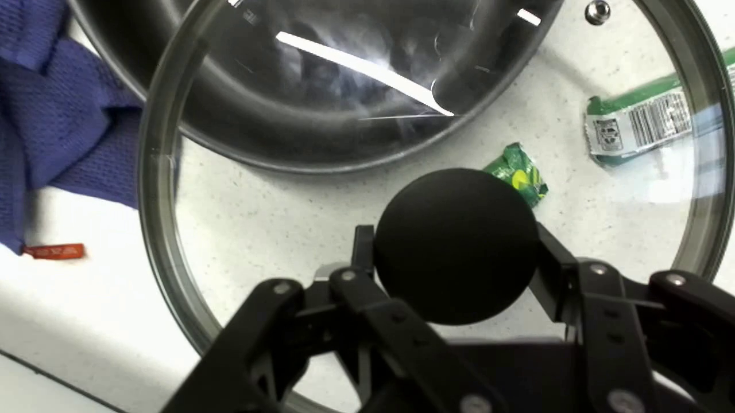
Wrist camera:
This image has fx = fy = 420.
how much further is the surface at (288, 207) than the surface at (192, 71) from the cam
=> Looks like 135 millimetres.
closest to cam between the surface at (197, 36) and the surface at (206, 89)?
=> The surface at (197, 36), by the look of it.
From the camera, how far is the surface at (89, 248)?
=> Maybe 346 millimetres.
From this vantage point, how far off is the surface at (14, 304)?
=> About 367 millimetres.
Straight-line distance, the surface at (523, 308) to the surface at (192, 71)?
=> 294 millimetres
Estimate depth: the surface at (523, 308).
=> It's roughly 342 millimetres from the lens.
